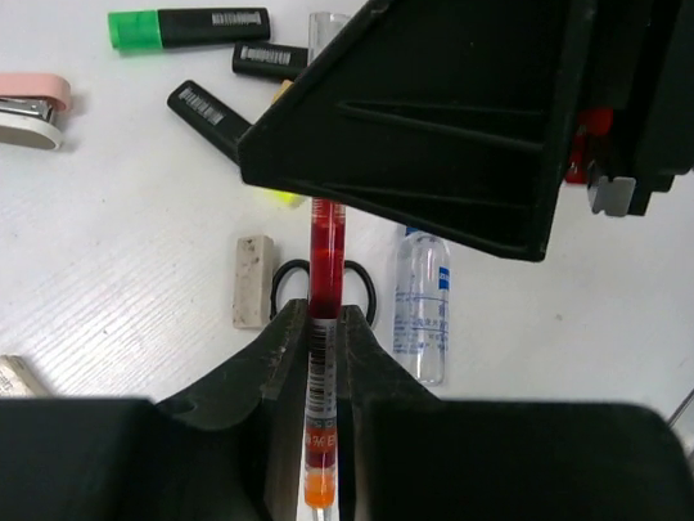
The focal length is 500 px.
How far away does pixel <23, 203> sit from the point where this was shot? (in centimeters) Round it. Tell me briefly.
Looks like 30 cm.
From where the camera stands, is pixel <437, 176> or pixel <586, 363> closer? Tell me briefly.
Should be pixel <437, 176>.
What is the direct line distance between pixel <540, 71> and pixel <586, 363>? (in centimeters) Round it. Tell me briefly.
About 28 cm.
depth of pixel <540, 71>
(in centimeters) Round it. Tell me briefly.
Maybe 9 cm.
So how far away from us is pixel <539, 1> in this picture? (in centimeters) Round it. Tell me briefly.
9 cm.
Give me the range from the camera to pixel <535, 320>. (in centimeters) Round it. Answer in a sentence.
Pixel <535, 320> sits about 32 cm away.
In this photo, does pixel <420, 362> lie less than 13 cm from the point the shot was taken from? Reply YES or NO.
NO
